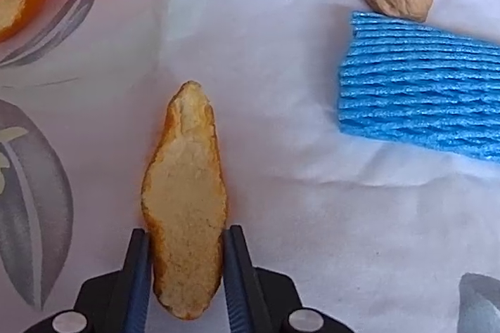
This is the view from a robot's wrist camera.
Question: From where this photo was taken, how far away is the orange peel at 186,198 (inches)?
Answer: The depth is 4.9 in.

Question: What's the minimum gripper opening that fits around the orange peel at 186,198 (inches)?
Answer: Approximately 1.0 in.

